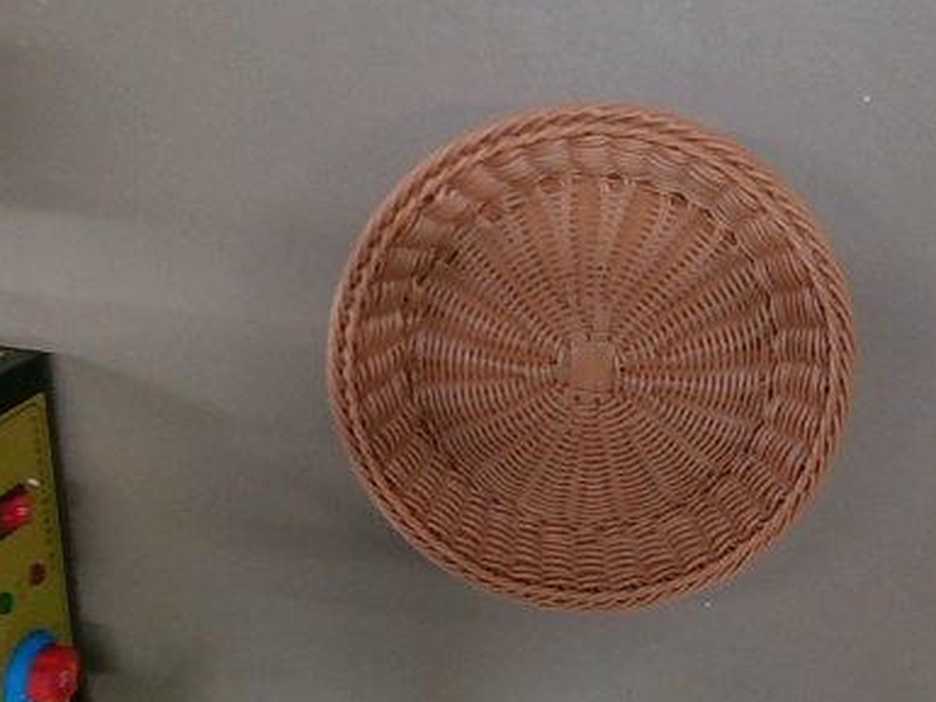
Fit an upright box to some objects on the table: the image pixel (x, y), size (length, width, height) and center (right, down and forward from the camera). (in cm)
- brown wicker basket: [582, 355], [28.3, 28.2, 5.3], [7.0, 0.9, 55.0] cm

